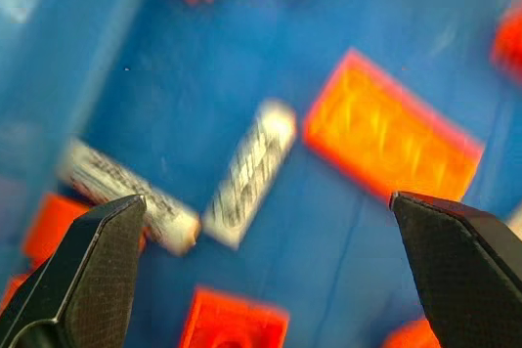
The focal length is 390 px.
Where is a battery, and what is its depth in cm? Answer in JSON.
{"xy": [89, 170], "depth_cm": 11.8}
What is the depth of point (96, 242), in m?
0.071
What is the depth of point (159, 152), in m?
0.128
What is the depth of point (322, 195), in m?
0.135
